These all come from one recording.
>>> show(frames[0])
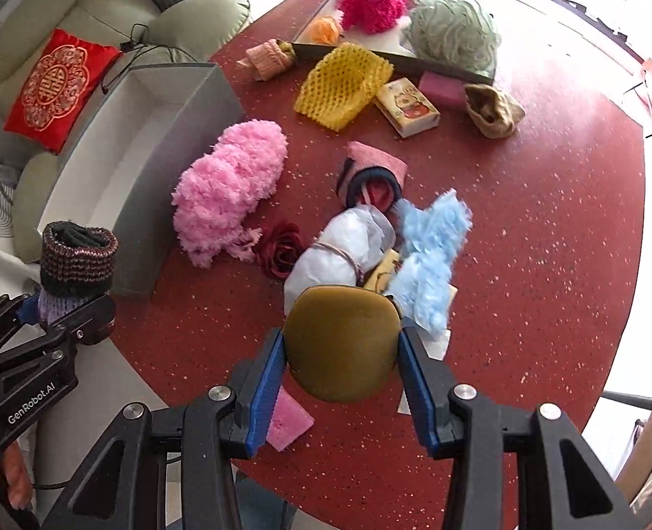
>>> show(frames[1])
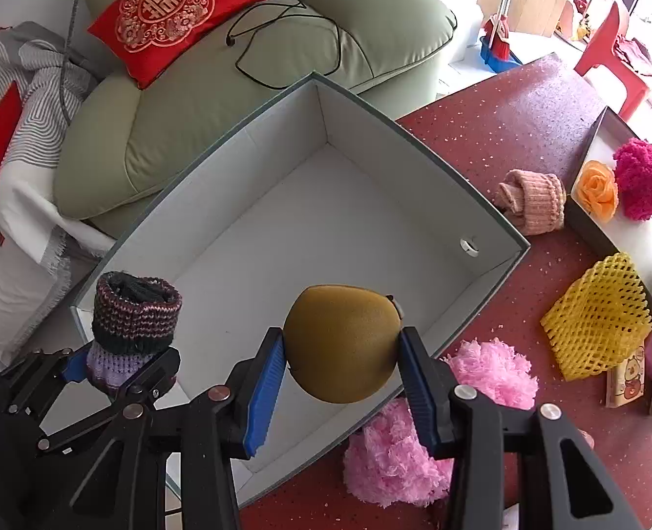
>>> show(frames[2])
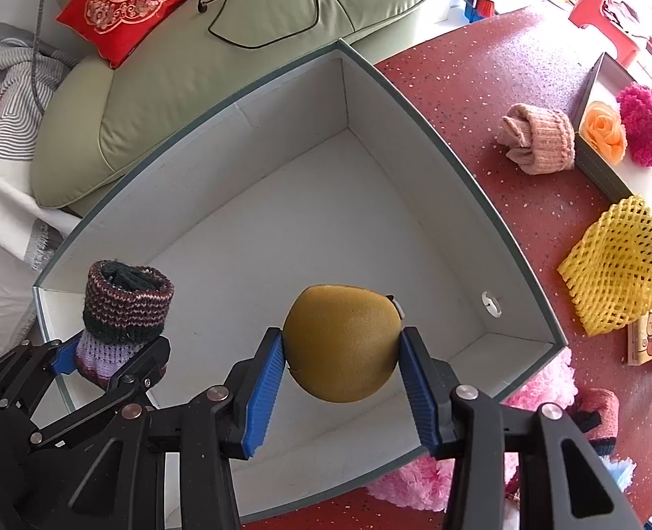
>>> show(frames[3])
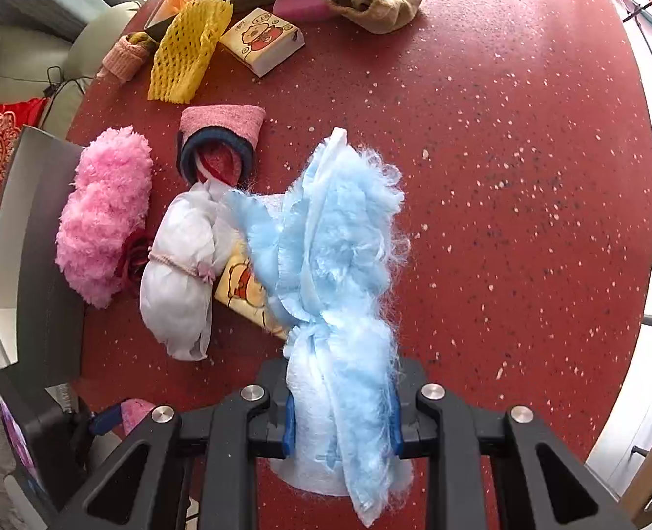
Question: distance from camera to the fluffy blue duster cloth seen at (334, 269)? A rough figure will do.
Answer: 98 mm

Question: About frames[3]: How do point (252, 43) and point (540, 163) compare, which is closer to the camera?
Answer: point (540, 163)

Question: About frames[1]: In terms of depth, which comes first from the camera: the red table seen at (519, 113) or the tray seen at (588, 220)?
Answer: the tray

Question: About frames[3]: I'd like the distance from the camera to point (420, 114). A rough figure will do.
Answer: 191 mm

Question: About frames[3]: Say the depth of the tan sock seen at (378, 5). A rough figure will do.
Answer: 159 mm

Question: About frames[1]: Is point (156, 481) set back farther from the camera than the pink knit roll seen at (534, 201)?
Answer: nope

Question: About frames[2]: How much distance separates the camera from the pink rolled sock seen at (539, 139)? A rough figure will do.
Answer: 168 mm

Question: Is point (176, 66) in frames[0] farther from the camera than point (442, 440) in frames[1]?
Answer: yep

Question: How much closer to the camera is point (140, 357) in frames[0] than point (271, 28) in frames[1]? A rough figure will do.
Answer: 161 mm

